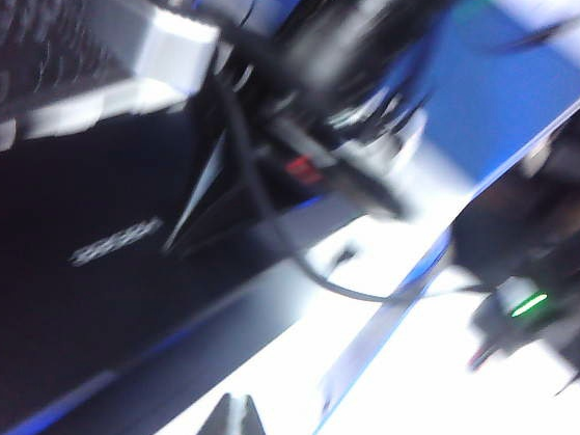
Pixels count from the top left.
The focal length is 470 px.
The distance from the camera to the spot at pixel (x=369, y=175) is 8.1 inches.
Comparing the spot at pixel (x=299, y=350) and the spot at pixel (x=479, y=352), the more distant object is the spot at pixel (x=479, y=352).
Looking at the spot at pixel (x=180, y=352) and the spot at pixel (x=468, y=325), what sits nearer the lens is the spot at pixel (x=180, y=352).
